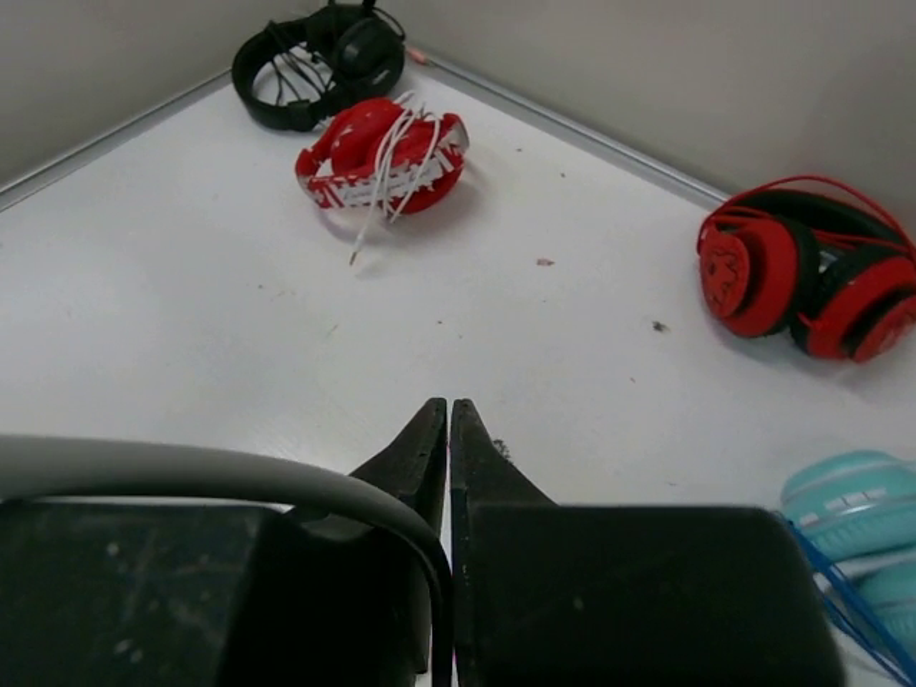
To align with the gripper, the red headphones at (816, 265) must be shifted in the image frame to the left.
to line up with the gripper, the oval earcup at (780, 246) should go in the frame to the left.
